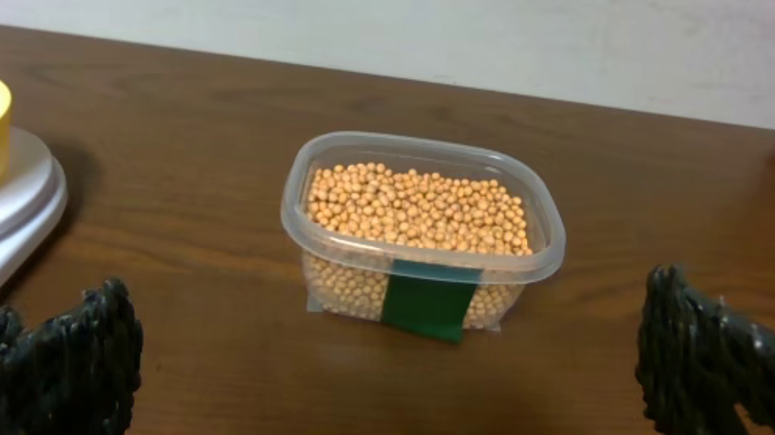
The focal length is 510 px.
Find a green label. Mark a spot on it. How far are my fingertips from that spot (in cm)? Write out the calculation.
Where the fingertips would meet: at (377, 337), depth ≈ 9.5 cm
Green label: at (426, 303), depth ≈ 27.8 cm
Ahead = object depth - fingertip depth = 27.8 - 9.5 = 18.3 cm
Right of the fingertips ≈ 2.6 cm
Down from the fingertips ≈ 4.8 cm
Straight-line distance = √(ahead² + right² + down²) = √(18.3² + 2.6² + 4.8²) = 19.1 cm
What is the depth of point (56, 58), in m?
0.553
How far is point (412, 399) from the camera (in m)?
0.261
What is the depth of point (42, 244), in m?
0.321
